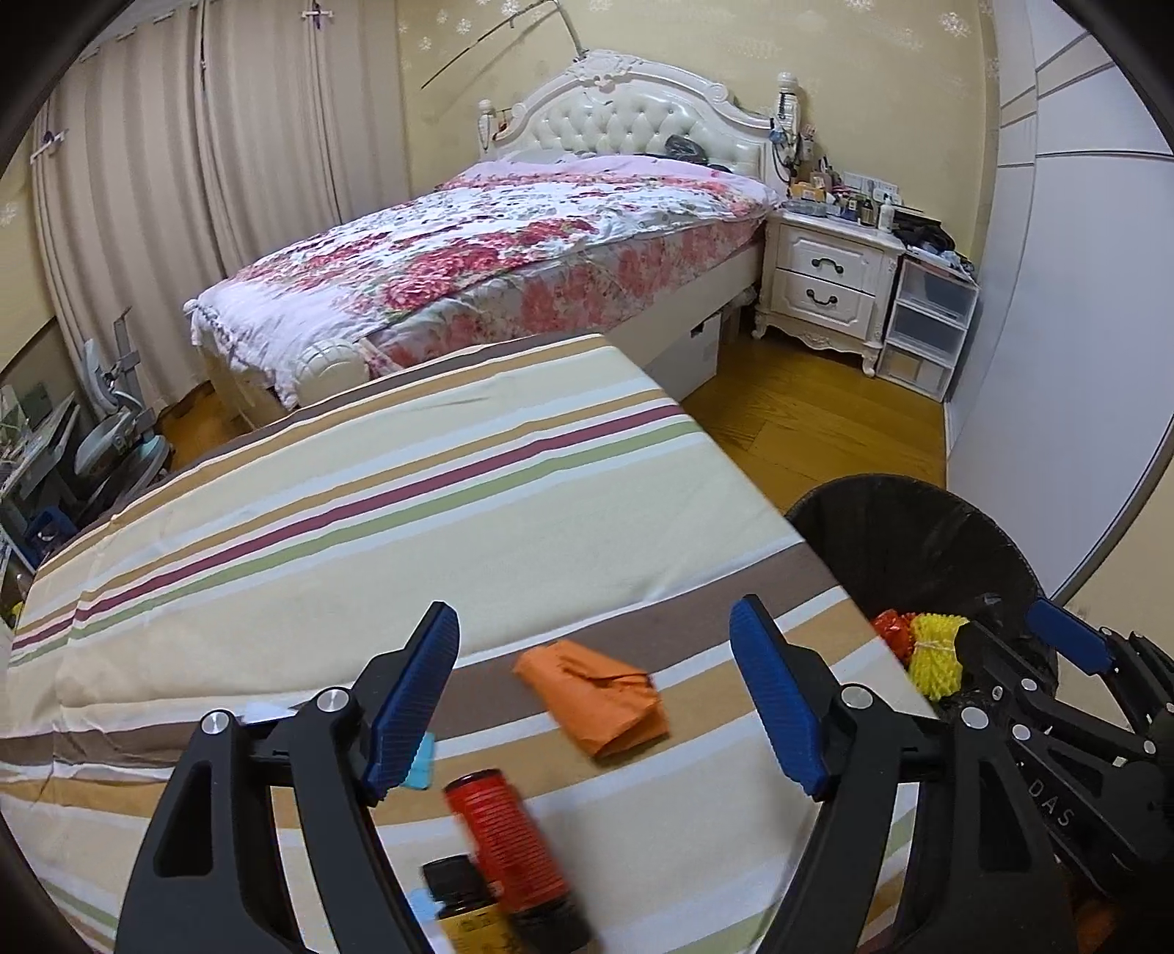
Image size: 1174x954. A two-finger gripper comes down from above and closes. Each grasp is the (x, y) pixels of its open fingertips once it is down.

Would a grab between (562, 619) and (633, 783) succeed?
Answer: Yes

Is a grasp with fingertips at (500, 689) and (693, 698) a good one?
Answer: No

